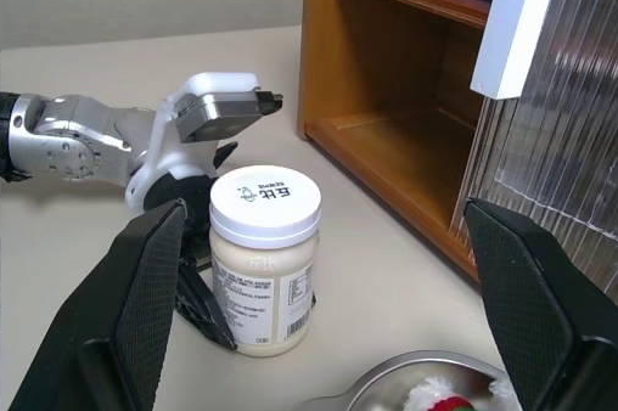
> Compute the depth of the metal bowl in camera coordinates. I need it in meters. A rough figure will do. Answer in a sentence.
The metal bowl sits about 0.20 meters away.
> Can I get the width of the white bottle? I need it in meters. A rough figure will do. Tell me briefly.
roughly 0.05 meters
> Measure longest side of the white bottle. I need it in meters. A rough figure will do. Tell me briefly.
About 0.10 meters.
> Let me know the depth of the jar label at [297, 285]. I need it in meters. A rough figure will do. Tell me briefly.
Roughly 0.23 meters from the viewpoint.
